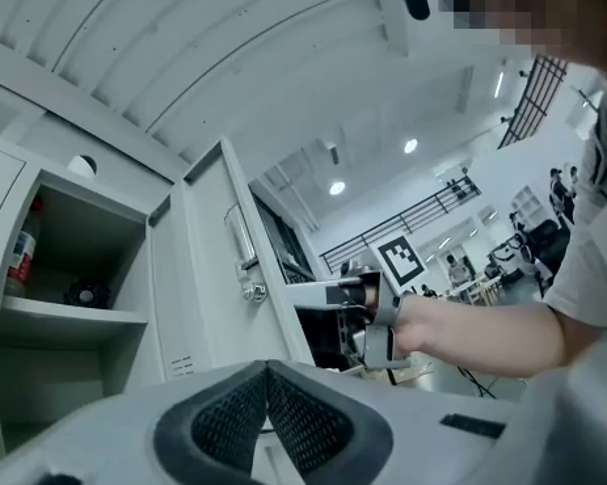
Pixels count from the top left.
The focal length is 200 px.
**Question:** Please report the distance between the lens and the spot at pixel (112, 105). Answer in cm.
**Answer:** Depth: 73.6 centimeters.

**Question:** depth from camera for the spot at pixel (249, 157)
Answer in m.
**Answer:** I'd say 1.290 meters.

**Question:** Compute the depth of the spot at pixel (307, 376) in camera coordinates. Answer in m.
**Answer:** It's about 0.082 meters away.

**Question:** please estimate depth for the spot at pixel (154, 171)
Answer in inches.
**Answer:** I'd say 42.9 inches.

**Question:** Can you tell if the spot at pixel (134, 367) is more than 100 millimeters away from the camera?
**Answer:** Yes

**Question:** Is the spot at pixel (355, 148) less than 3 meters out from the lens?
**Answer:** No

